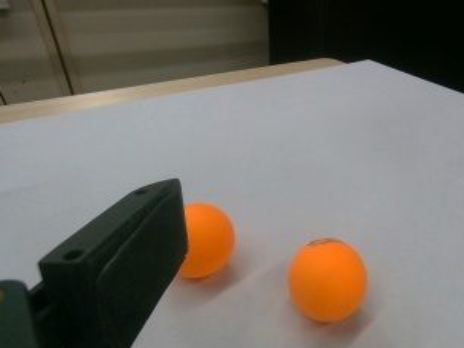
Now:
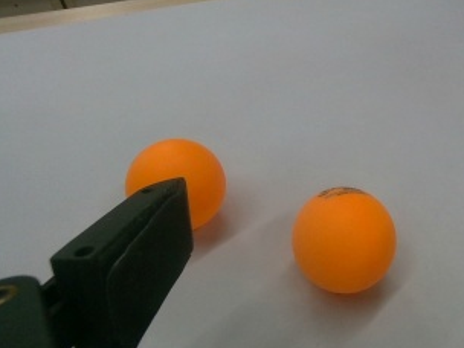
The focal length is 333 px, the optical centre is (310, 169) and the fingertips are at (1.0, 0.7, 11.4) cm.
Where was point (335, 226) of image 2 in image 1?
[320, 266]
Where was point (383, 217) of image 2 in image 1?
[357, 260]
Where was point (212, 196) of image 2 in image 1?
[223, 248]
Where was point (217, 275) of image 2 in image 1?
[226, 312]
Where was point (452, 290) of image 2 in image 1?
[416, 321]
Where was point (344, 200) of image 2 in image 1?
[326, 248]
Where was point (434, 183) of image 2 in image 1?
[401, 236]
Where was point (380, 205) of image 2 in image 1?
[355, 251]
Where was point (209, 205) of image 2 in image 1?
[220, 256]
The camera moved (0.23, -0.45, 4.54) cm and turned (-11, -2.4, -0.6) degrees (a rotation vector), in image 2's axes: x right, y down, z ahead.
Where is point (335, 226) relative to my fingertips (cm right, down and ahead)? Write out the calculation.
Same point in image 1: (320, 266)
Lens distortion: small
Without the rotation = (320, 266) rotated by (11, 2.4, 0.6) degrees = (333, 200)
Shift in y = 200 - 226 = -26 px
Pixels from centre = 200 - 169 = 31 px
Depth = (focal length · move down - pixels from centre · move ahead) / shift = (333 · (-0.45) - 31 · 4.54) / (-26) = (-149.85 - 140.74) / (-26) = -290.59 / (-26) = 11.2 cm
Right of the camera = (x - centre x) · depth / focal length = (335 - 310) · 11.2 / 333 = 0.8 cm
Down from the camera = (y - centre y) · depth / focal length = (226 - 169) · 11.2 / 333 = 1.9 cm
Offset = (right, down, depth) - fingertips = (0.8, 1.9, 11.2) - (1.0, 0.7, 11.4) = (-0.2, 1.2, -0.2) cm
Would the fingertips close on that exact spot? maybe
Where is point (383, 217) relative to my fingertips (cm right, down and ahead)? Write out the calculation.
Same point in image 1: (357, 260)
Lens distortion: small
Without the rotation = (357, 260) rotated by (11, 2.4, 0.6) degrees = (369, 195)
Shift in y = 195 - 217 = -22 px
Pixels from centre = 195 - 169 = 26 px
Depth = (focal length · move down - pixels from centre · move ahead) / shift = (333 · (-0.45) - 26 · 4.54) / (-22) = (-149.85 - 118.04) / (-22) = -267.89 / (-22) = 12.2 cm
Right of the camera = (x - centre x) · depth / focal length = (383 - 310) · 12.2 / 333 = 2.7 cm
Down from the camera = (y - centre y) · depth / focal length = (217 - 169) · 12.2 / 333 = 1.8 cm
Offset = (right, down, depth) - fingertips = (2.7, 1.8, 12.2) - (1.0, 0.7, 11.4) = (1.7, 1.1, 0.8) cm
Would the fingertips close on that exact spot? maybe
